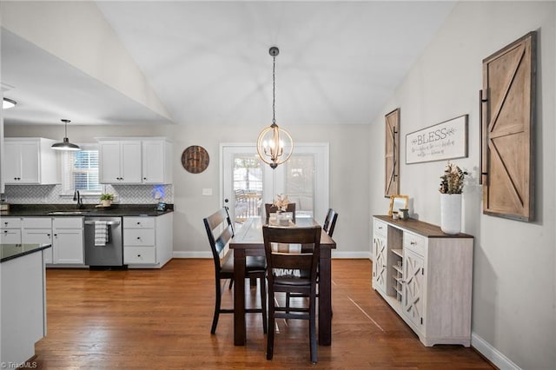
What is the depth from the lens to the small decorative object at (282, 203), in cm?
316.0
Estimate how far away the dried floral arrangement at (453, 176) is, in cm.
247.9
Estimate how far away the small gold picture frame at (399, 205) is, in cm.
359.0
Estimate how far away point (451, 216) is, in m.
2.453
